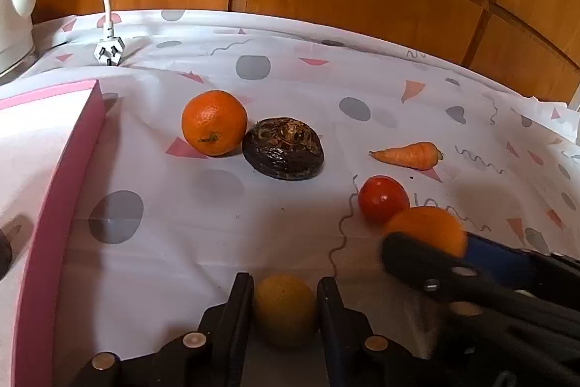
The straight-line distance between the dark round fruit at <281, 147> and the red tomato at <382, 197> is 0.062 m.
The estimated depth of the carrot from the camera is 0.206 m.
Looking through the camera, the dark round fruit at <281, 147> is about 0.165 m away.
